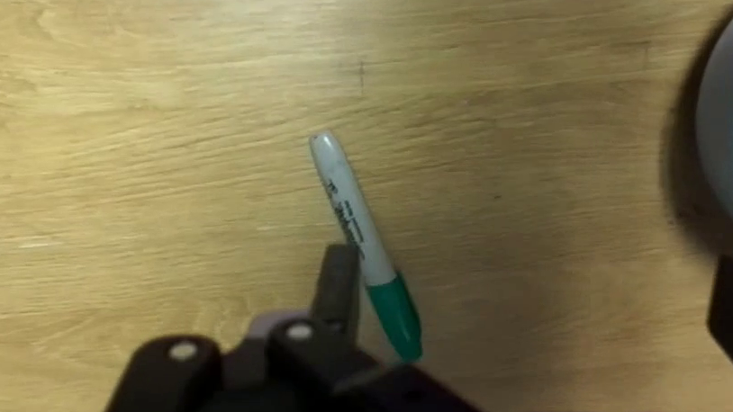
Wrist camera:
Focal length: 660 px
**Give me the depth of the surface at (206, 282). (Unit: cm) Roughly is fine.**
37 cm, roughly.

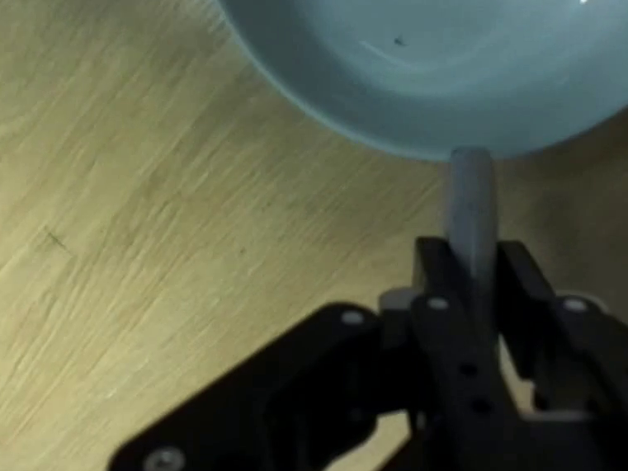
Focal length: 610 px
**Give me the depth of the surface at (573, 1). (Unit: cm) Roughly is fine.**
24 cm, roughly.

